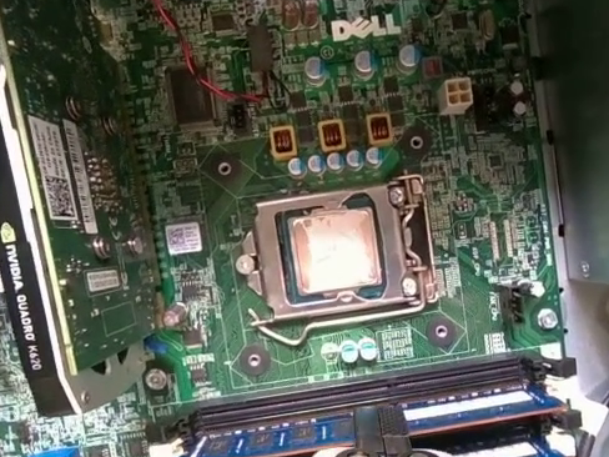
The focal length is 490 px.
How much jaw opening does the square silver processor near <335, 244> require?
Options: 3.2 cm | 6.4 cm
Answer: 3.2 cm
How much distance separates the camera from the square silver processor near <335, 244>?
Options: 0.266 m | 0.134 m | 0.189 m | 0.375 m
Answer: 0.189 m
